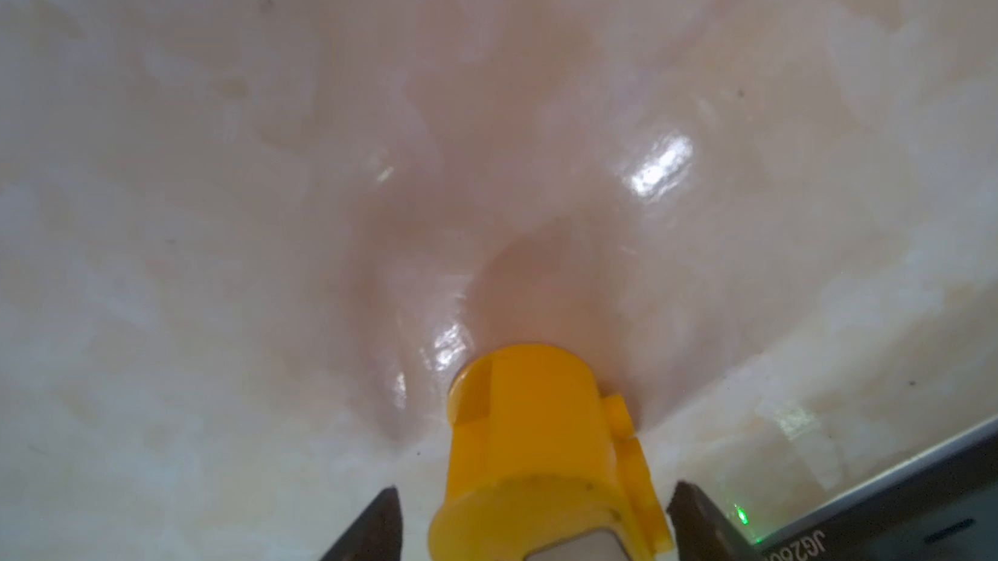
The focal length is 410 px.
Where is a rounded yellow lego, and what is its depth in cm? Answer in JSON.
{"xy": [550, 528], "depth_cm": 7.2}
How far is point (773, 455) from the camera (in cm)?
12.0
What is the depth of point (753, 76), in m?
0.071
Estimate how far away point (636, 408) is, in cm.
10.7
